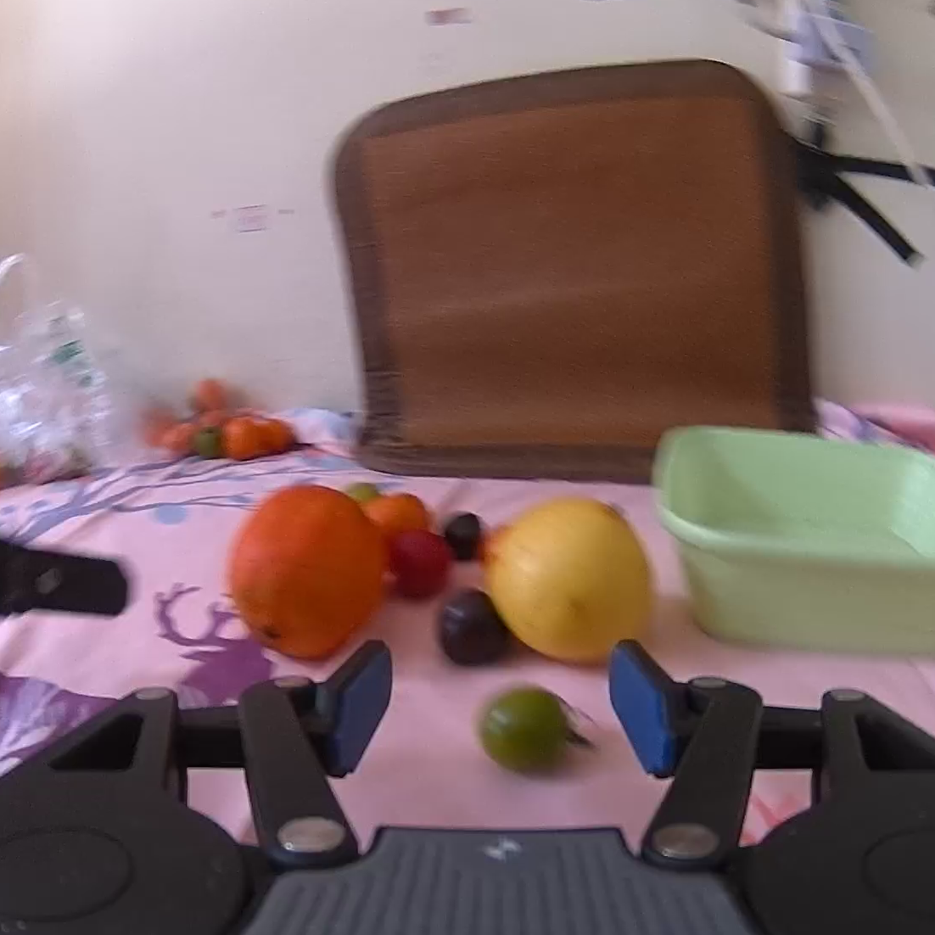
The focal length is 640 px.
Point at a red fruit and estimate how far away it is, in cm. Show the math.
Location: (419, 555)
Edge pixels: (420, 530), (420, 599)
Size in the image = 599 - 530 = 69 px
Physical size ≈ 2.9 cm
Distance = focal length * physical size / size in the image = 640 * 2.9 / 69 = 26.9 cm
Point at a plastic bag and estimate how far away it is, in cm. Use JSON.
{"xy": [24, 410], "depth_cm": 44.7}
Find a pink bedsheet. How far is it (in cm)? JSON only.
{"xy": [4, 681], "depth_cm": 19.0}
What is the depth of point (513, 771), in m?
0.169
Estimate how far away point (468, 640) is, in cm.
21.3
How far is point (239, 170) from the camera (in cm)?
49.5
